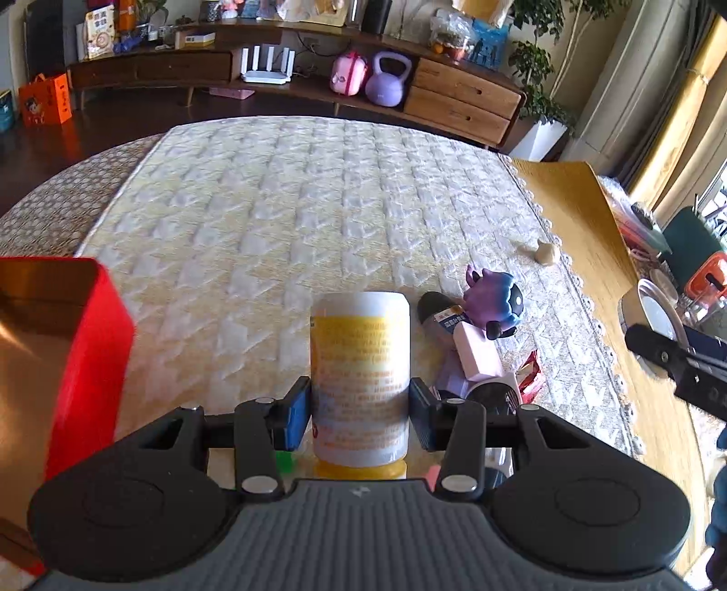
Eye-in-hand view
Operator: Estimate depth: the point at (104, 197). Use inches. No need to be exact.
Robot: 11
Operator: Does the point at (353, 374) fall at a range of less than 9.4 inches from the camera? Reply YES or NO.
Robot: YES
Operator: what's the real distance the point at (422, 128) to the point at (353, 374)
Use inches. No need to be exact.
Robot: 64
